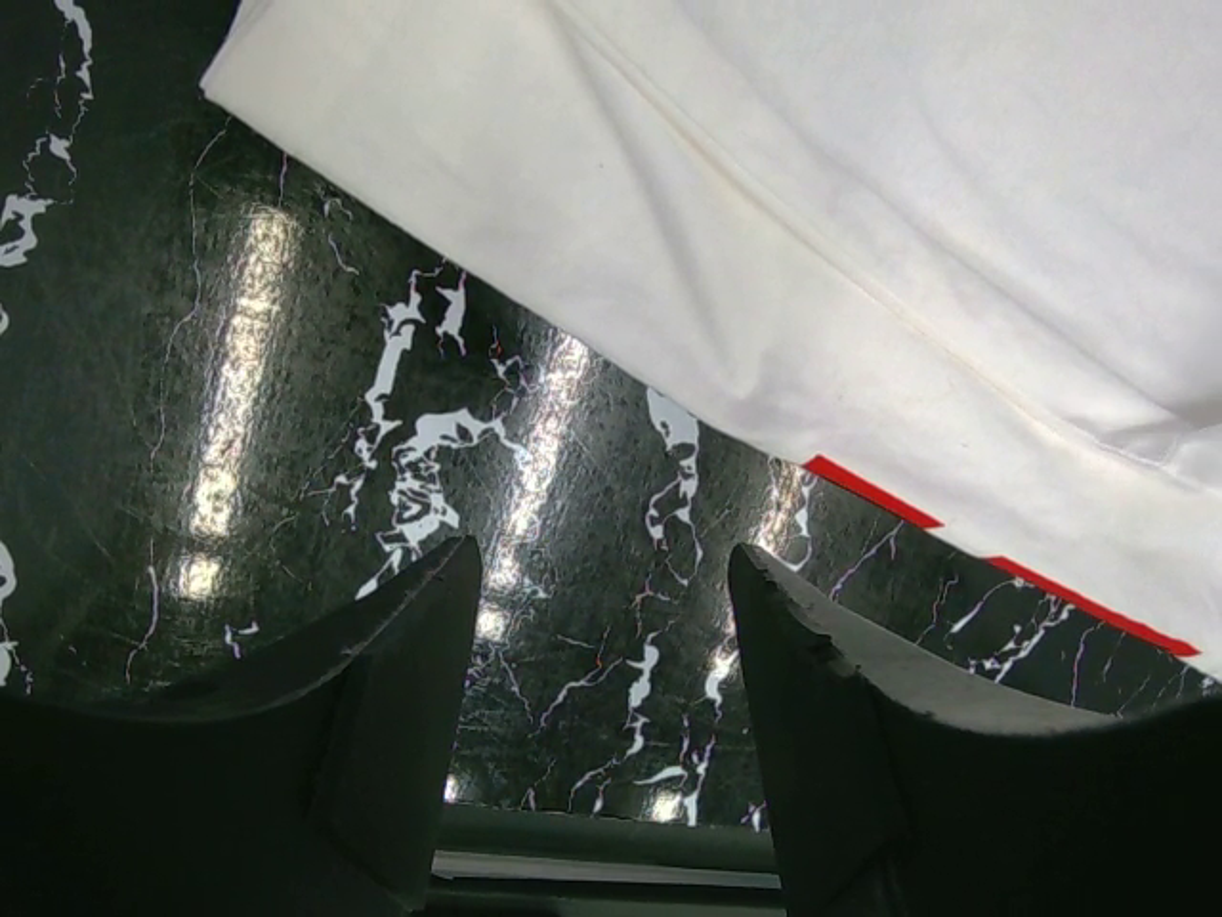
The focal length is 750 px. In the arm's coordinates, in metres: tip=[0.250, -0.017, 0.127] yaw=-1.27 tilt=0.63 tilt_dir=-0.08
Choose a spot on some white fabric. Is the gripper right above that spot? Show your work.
White fabric: pixel (905, 239)
Spot straight below the gripper: (519, 427)
Offset right in the picture ≈ 0.142 m
Offset up in the picture ≈ 0.065 m
Picture right, in the arm's axes = (cos(yaw), sin(yaw)) = (cos(-1.27), sin(-1.27)) = (0.296, -0.955)
Picture up, in the arm's axes = (-sin(yaw), cos(yaw)) = (0.955, 0.296)
Move = offset right × picture right + offset up × picture up = 0.142 × (0.296, -0.955) + 0.065 × (0.955, 0.296) = (0.104, -0.116) m
Target = tip + move = (0.250, -0.017) + (0.104, -0.116) = (0.354, -0.133) m
Length of the move = √(0.104² + (-0.116)²) = 0.156 m
Lined up (within 0.02 m)? 0.156 ≥ 0.02, so no
